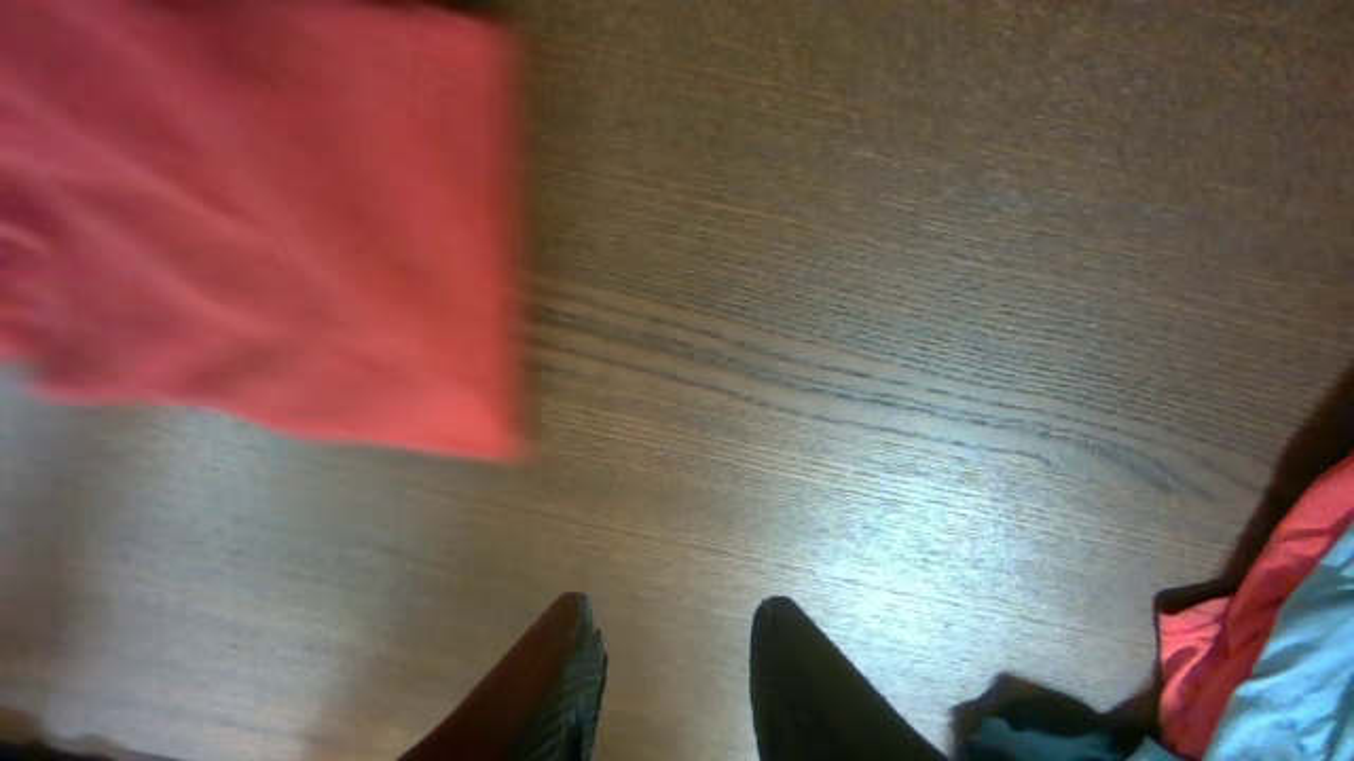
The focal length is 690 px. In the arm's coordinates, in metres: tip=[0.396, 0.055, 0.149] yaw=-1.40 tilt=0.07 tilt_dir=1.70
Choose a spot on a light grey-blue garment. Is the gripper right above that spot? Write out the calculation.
Light grey-blue garment: pixel (1285, 721)
Going straight down, the gripper lands at: (706, 292)
Error right in the image ≈ 0.226 m
Error up in the image ≈ -0.155 m
Image right, in the arm's axes = (cos(yaw), sin(yaw)) = (cos(-1.40), sin(-1.40)) = (0.170, -0.985)
Image up, in the arm's axes = (-sin(yaw), cos(yaw)) = (0.985, 0.170)
Move = error right * image right + error up * image up = 0.226 * (0.170, -0.985) + (-0.155) * (0.985, 0.170) = (-0.114, -0.249) m
Target = tip + move = (0.396, 0.055) + (-0.114, -0.249) = (0.282, -0.194) m
Distance to move = sqrt((-0.114)^2 + (-0.249)^2) = 0.274 m
Lined up (within 0.02 m)? 0.274 >= 0.02, so no
